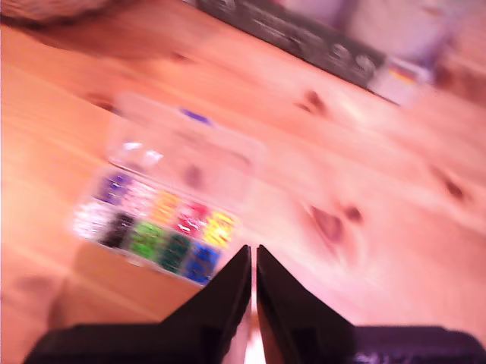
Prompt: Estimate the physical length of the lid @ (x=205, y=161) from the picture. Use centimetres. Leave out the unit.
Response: 14.4

